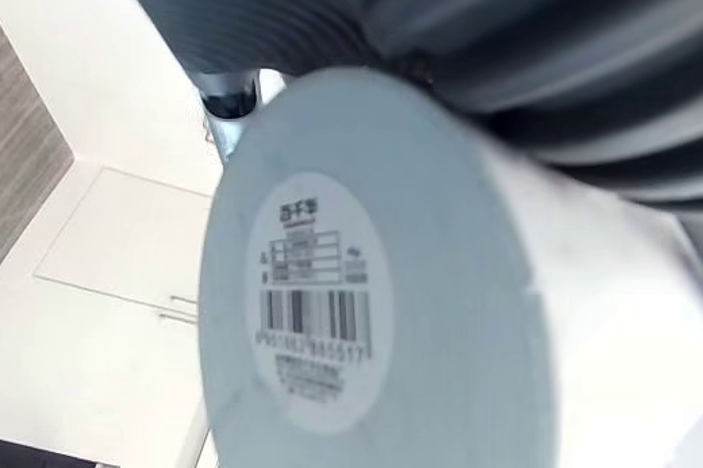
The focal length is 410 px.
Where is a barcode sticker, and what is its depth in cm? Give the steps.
Location: (311, 302)
Opposite edges: (319, 172), (319, 432)
Size in pixels = 432 - 172 = 260 px
Real size ≈ 4.7 cm
Depth = focal length · real size / size in pixels = 410 · 4.7 / 260 = 7.4 cm
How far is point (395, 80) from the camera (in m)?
0.065
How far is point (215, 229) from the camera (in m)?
0.097
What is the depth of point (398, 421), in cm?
6.4
